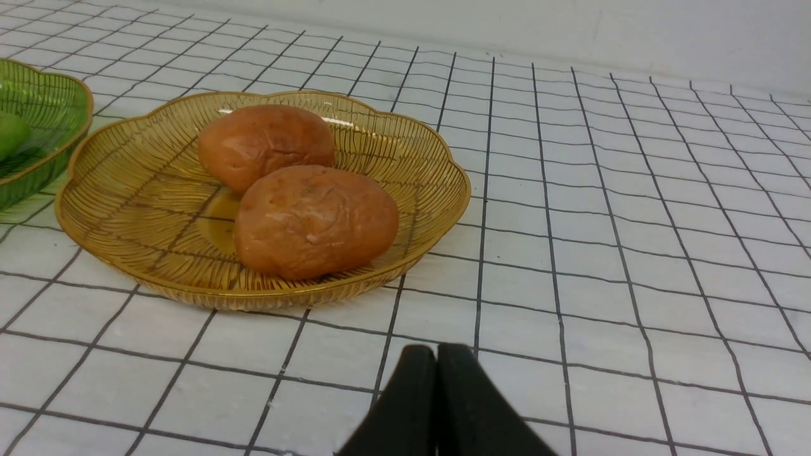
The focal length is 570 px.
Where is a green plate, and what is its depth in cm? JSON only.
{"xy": [46, 97], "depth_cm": 47.1}
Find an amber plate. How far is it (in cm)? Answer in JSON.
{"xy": [144, 209], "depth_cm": 39.0}
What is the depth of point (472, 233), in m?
0.410
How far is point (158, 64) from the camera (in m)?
0.610
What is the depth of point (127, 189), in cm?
39.7
